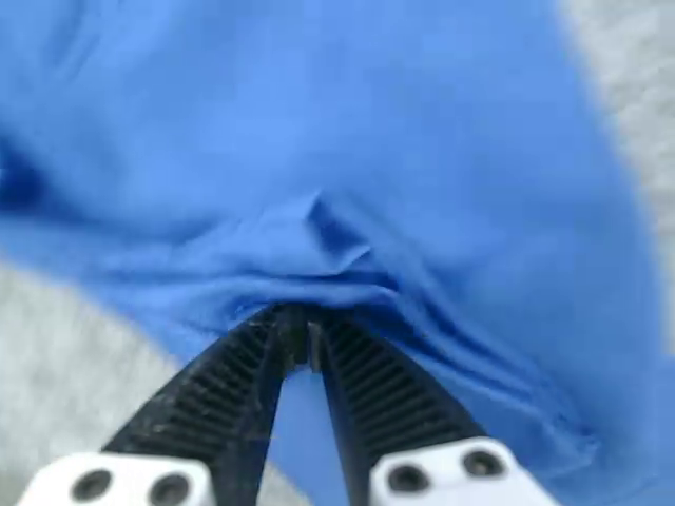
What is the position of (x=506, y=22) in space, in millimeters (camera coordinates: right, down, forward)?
(37, -48, 103)

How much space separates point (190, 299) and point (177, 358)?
0.072 ft

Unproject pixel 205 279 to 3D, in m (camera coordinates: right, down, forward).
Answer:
(-0.035, 0.009, 0.129)

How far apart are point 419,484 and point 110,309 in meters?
0.099

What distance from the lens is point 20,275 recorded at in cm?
13.3

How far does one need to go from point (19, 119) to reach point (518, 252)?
0.128 m

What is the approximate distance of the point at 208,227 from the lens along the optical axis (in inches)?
4.99

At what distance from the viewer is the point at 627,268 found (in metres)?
0.120

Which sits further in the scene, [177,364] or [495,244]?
[177,364]

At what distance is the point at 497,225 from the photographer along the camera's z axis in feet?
0.396

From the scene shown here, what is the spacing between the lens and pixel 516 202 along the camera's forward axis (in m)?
0.118

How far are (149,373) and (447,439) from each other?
0.101 meters

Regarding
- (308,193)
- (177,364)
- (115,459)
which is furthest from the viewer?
(177,364)

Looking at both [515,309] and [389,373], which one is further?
[515,309]

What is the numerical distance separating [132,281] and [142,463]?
66mm

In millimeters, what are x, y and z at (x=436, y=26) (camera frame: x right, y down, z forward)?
(22, -48, 104)

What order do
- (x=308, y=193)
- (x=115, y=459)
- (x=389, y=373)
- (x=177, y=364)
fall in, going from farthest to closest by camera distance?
1. (x=177, y=364)
2. (x=308, y=193)
3. (x=389, y=373)
4. (x=115, y=459)

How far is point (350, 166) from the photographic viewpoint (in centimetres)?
11.8

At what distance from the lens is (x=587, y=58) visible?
0.361 feet

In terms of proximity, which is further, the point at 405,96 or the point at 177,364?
the point at 177,364

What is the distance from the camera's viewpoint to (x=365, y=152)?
117mm

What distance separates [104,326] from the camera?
0.141 m

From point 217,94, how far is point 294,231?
3.8 cm
